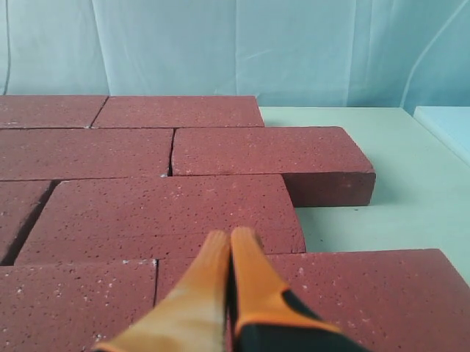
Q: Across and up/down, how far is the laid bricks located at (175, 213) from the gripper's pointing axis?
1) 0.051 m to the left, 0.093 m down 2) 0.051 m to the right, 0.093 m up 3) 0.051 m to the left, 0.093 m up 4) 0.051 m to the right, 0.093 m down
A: 1) 0.051 m to the left, 0.093 m down
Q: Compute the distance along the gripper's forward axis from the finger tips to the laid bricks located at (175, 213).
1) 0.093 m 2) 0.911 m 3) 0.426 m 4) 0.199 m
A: 4) 0.199 m
